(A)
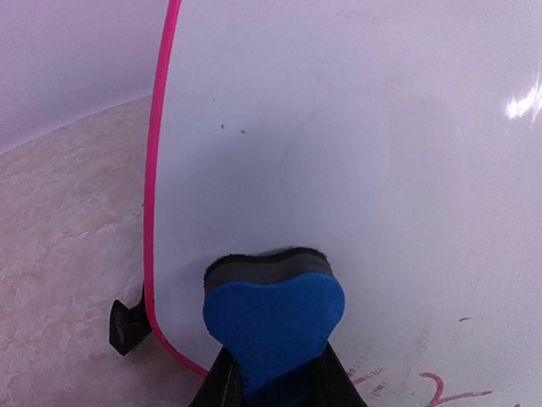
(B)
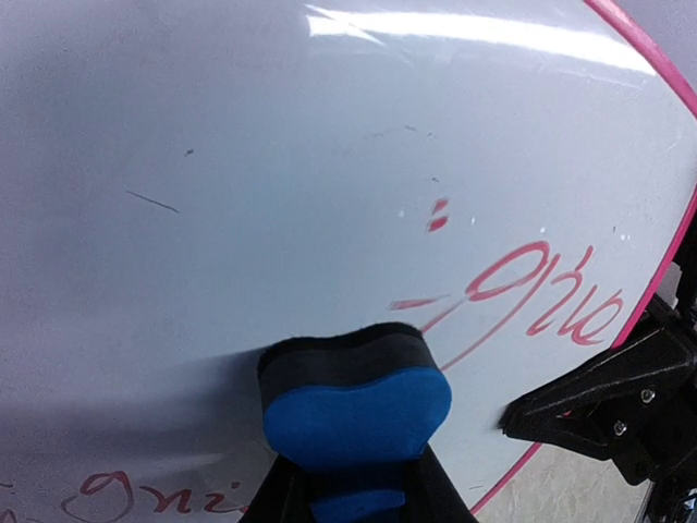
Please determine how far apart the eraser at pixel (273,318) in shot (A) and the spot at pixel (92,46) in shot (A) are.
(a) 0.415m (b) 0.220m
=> a
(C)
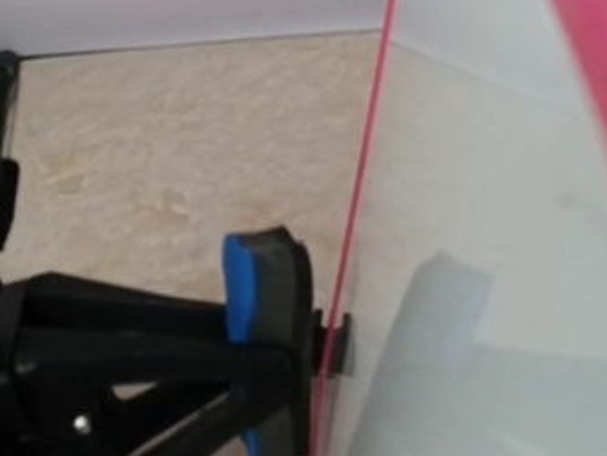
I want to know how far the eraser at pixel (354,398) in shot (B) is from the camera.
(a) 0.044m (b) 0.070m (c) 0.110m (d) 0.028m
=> b
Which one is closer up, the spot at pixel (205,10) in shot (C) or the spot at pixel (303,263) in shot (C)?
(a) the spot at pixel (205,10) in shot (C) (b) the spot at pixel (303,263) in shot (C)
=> b
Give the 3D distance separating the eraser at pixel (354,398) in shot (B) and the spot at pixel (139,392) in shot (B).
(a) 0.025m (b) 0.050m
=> b
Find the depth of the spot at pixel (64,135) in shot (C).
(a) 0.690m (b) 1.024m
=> a
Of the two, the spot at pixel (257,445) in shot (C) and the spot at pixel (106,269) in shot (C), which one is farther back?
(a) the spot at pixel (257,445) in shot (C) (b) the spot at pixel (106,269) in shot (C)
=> b
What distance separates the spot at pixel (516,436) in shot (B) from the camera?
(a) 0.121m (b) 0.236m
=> a
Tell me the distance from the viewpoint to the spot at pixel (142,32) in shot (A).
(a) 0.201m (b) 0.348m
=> b
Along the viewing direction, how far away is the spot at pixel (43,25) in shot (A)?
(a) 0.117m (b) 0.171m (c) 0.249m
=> c
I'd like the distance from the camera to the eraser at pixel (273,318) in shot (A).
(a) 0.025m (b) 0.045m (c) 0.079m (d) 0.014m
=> c
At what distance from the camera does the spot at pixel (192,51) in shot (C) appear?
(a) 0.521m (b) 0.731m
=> b
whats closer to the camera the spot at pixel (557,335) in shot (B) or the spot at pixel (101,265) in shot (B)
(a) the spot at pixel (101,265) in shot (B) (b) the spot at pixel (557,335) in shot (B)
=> a
